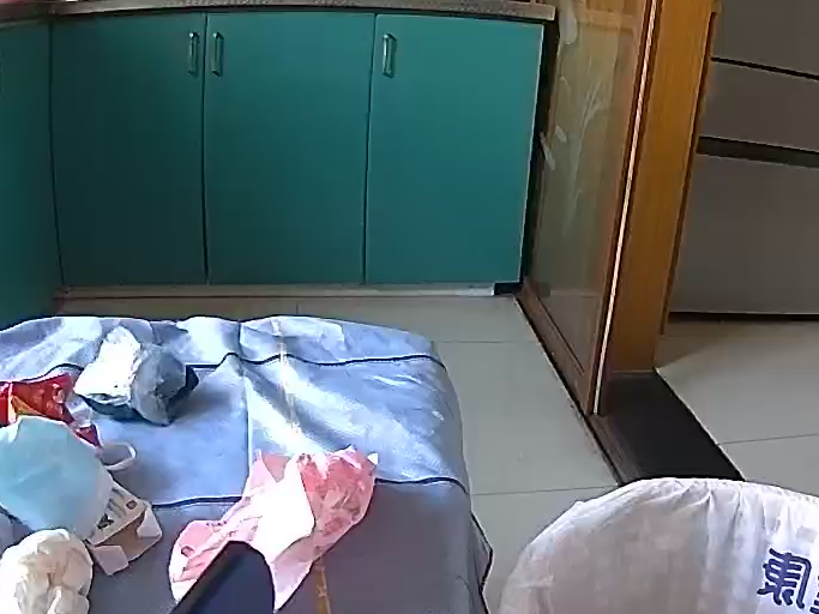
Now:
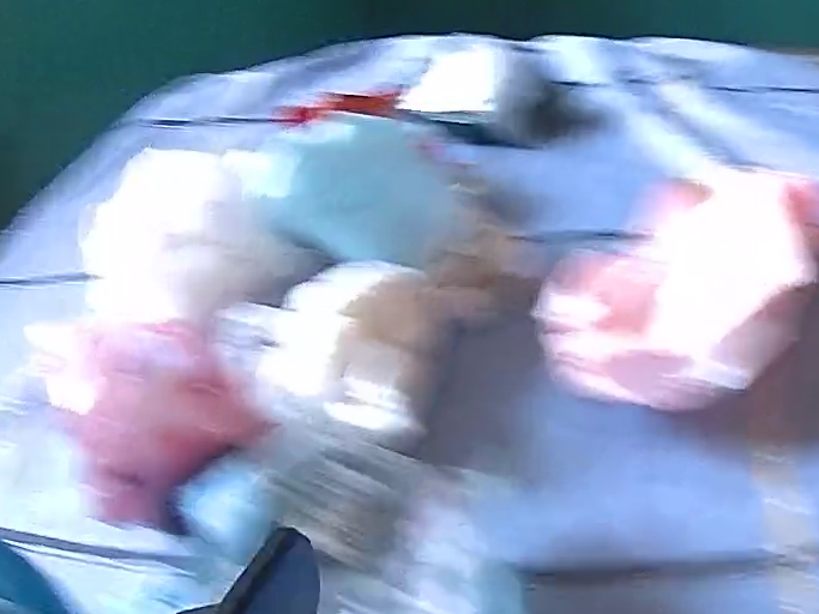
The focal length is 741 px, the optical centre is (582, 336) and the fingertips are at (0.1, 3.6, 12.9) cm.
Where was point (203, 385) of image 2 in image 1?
out of view
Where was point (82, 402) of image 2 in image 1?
out of view
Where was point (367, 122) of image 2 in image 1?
[43, 423]
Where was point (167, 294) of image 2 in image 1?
out of view
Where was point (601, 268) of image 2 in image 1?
[201, 530]
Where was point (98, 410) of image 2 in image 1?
out of view
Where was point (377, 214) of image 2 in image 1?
[53, 492]
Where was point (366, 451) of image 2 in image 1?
out of view
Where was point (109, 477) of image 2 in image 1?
out of view
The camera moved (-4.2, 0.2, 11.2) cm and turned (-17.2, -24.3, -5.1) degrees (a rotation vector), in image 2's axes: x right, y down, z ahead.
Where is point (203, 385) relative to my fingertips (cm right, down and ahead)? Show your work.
Same point in image 1: out of view, so can't triangulate
Depth ≈ 21.8 cm
Right of the camera ≈ -12.3 cm
Down from the camera ≈ 1.6 cm
Offset = (right, down, depth) - fingertips = (-12.3, 1.6, 21.8) - (0.1, 3.6, 12.9) = (-12.4, -2.0, 8.9) cm
Would closing now pinch that exact spot? no
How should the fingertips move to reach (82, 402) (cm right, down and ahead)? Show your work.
Same point in image 1: out of view, so can't triangulate
Depth ≈ 19.1 cm
Right of the camera ≈ -15.5 cm
Down from the camera ≈ 2.0 cm
Offset = (right, down, depth) - fingertips = (-15.5, 2.0, 19.1) - (0.1, 3.6, 12.9) = (-15.6, -1.6, 6.2) cm
Would closing now pinch that exact spot? no
